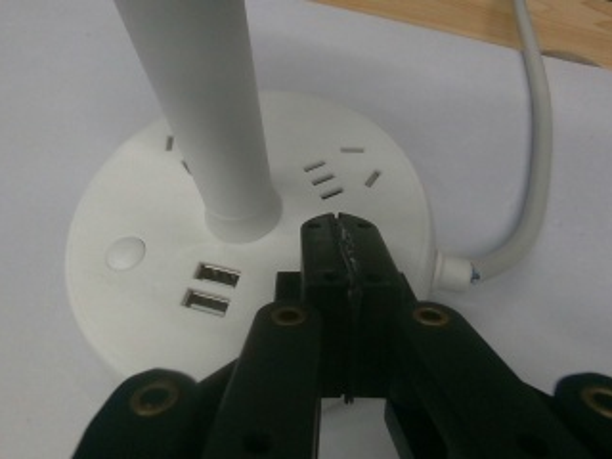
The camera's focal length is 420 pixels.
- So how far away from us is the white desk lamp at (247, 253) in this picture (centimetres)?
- The camera is 12.3 centimeters from the white desk lamp at (247, 253).
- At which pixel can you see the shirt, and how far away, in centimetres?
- I don't see the shirt anywhere in the frame.
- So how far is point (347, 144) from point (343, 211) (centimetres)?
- approx 2.8 centimeters
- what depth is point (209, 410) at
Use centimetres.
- Close to 6.1 centimeters.
